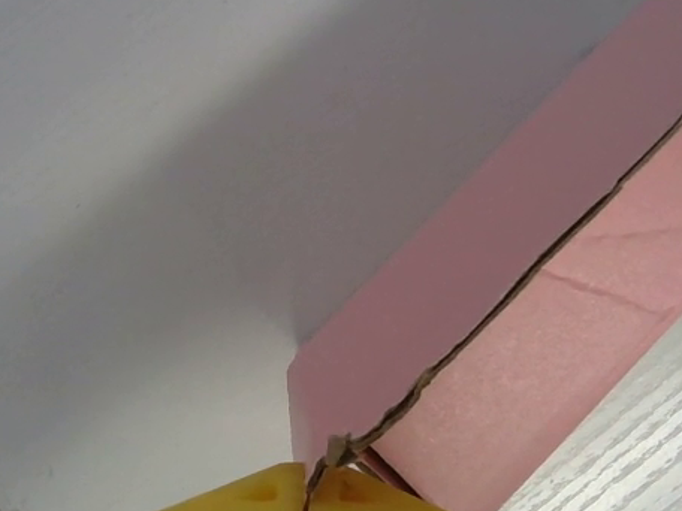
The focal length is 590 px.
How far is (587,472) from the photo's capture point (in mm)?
201

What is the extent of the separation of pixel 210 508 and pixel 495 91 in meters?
0.183

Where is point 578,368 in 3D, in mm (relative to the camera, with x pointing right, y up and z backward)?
(80, -38, -201)

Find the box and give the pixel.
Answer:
(533, 292)

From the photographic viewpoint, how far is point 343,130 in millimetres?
213

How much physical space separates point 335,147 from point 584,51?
3.74 inches

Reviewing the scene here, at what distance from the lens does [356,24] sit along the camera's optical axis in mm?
218

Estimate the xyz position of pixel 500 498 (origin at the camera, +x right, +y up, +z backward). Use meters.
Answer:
(0.054, -0.083, -0.200)

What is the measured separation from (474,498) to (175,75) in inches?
7.25

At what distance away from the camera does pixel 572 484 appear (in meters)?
0.200

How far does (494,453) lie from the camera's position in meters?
0.199

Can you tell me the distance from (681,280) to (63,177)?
0.221 metres

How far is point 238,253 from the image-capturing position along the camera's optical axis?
0.209 meters

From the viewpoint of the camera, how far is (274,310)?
20.6 centimetres

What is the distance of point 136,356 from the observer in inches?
8.05
